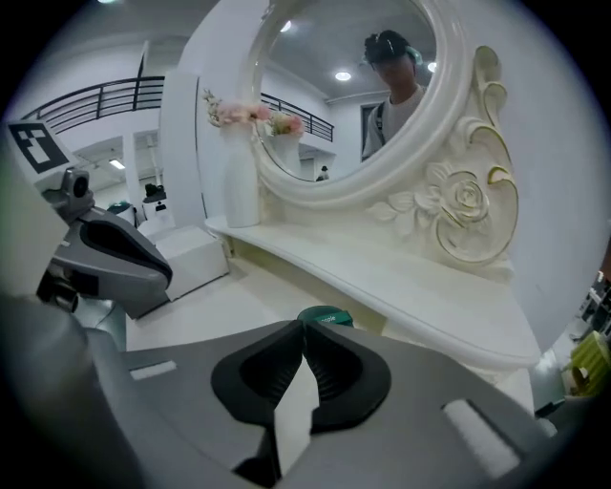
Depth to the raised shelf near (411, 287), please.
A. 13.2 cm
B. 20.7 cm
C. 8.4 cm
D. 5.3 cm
A. 13.2 cm
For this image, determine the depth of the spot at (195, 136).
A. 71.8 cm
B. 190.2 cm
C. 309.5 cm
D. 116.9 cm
A. 71.8 cm
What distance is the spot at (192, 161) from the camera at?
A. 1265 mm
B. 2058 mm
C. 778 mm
C. 778 mm
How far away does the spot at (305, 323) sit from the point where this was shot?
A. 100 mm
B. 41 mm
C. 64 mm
A. 100 mm
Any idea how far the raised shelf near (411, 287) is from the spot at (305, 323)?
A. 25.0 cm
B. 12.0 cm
B. 12.0 cm
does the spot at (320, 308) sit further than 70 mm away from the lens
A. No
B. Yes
B. Yes
